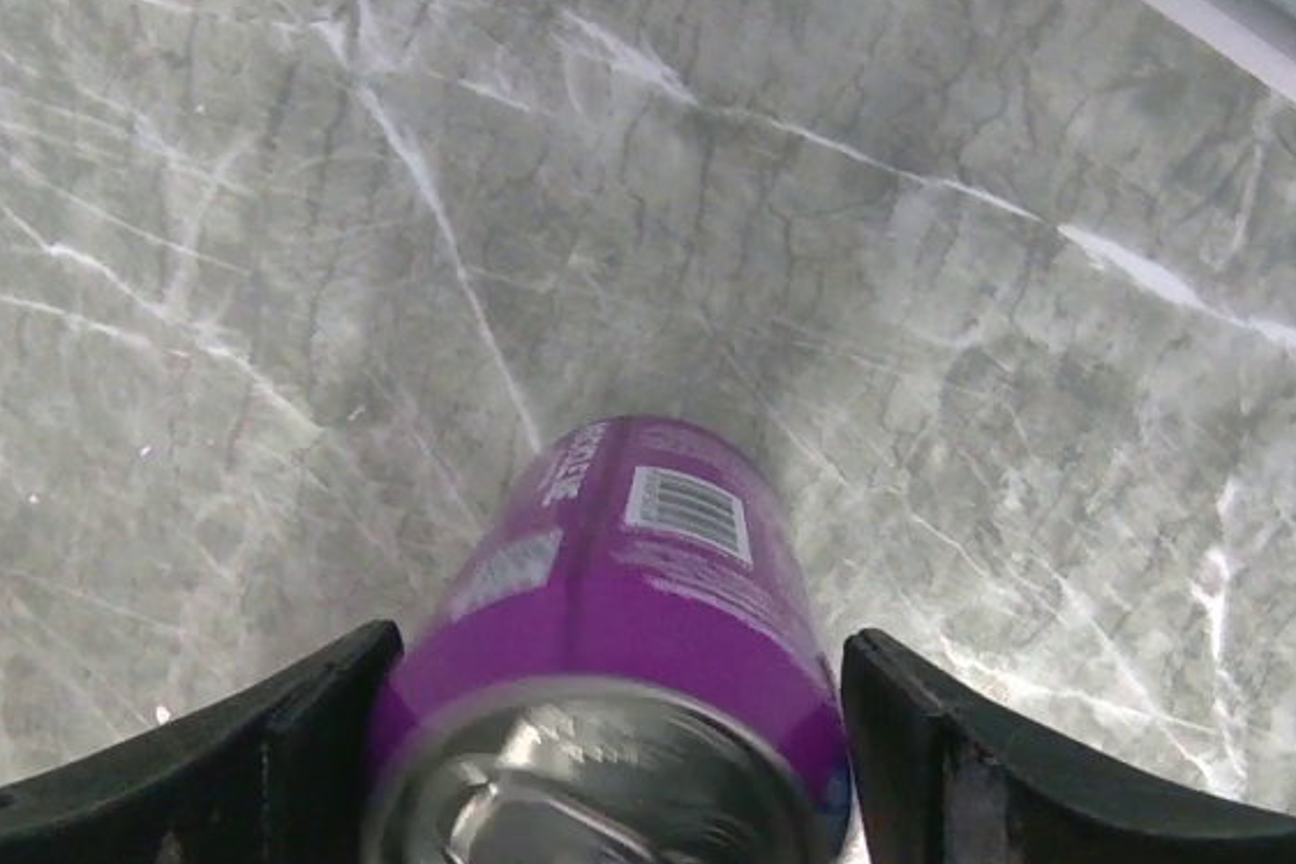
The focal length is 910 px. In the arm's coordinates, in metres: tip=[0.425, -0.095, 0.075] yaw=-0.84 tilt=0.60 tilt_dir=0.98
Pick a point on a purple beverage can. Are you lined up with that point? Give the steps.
Purple beverage can: pixel (608, 742)
Spot straight below the gripper: (640, 636)
Gap right in the image: about 0.005 m, after correcting for the viewing angle (in raw pixels, the point is left of the landing spot)
Gap up in the image: about 0.007 m, after correcting for the viewing angle (in raw pixels, the point is below the landing spot)
Image right, in the arm's axes = (cos(yaw), sin(yaw)) = (cos(-0.84), sin(-0.84)) = (0.667, -0.745)
Image up, in the arm's axes = (-sin(yaw), cos(yaw)) = (0.745, 0.667)
Move = gap right * image right + gap up * image up = 0.005 * (0.667, -0.745) + 0.007 * (0.745, 0.667) = (0.009, 0.001) m
Target = tip + move = (0.425, -0.095) + (0.009, 0.001) = (0.434, -0.094) m
Length of the move = sqrt(0.009^2 + 0.001^2) = 0.009 m
Lined up (within 0.02 m)? 0.009 < 0.02, so yes
